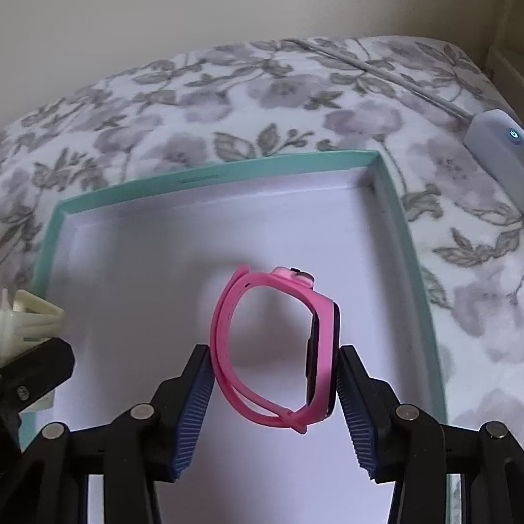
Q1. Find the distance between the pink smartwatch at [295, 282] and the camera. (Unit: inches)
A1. 4.7 in

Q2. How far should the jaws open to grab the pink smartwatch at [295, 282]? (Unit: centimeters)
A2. 4.7 cm

